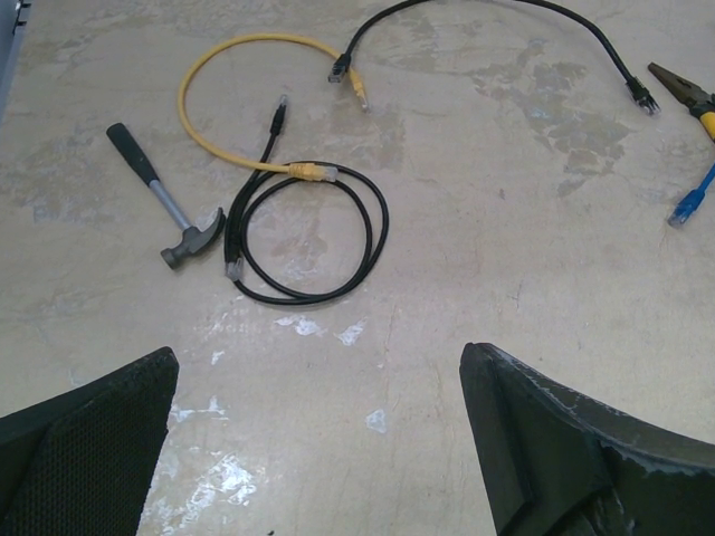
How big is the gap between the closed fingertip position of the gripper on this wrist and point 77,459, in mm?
75

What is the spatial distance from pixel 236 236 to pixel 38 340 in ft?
0.58

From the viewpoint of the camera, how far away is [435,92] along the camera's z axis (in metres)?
0.49

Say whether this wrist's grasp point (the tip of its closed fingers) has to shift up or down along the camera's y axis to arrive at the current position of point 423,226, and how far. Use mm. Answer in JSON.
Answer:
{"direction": "up", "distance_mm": 63}

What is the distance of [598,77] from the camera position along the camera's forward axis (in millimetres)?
508

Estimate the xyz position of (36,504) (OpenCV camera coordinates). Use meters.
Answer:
(-0.051, 0.038, 0.075)

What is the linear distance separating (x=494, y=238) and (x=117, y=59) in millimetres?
428

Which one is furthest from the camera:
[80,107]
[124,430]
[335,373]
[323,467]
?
[80,107]

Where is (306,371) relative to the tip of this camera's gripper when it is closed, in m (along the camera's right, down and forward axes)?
(-0.030, 0.055, 0.225)

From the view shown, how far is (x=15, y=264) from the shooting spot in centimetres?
40.3

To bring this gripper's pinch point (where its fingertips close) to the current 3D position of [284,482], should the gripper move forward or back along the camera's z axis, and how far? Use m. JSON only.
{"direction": "forward", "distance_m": 0.192}

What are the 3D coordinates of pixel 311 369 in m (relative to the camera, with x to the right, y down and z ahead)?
(-0.036, 0.079, 0.374)

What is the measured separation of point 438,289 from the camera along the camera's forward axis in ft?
1.32

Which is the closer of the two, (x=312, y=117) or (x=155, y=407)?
(x=155, y=407)

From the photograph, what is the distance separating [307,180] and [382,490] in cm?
26.9

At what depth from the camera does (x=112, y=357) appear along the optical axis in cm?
37.3

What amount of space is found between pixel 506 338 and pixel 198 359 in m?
0.25

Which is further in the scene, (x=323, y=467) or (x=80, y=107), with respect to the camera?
(x=80, y=107)

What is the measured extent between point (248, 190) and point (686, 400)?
40.0 cm

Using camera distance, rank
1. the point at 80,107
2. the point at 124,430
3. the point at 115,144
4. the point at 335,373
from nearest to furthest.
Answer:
the point at 124,430 < the point at 335,373 < the point at 115,144 < the point at 80,107

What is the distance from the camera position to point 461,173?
453 millimetres

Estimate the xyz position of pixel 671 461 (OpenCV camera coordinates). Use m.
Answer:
(0.041, 0.025, 0.062)

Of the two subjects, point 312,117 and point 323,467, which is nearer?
point 323,467

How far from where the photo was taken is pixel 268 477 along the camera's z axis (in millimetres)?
341

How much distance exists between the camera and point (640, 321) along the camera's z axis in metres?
0.40

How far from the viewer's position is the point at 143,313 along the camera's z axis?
1.274 feet

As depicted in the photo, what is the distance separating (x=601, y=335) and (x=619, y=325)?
19 millimetres
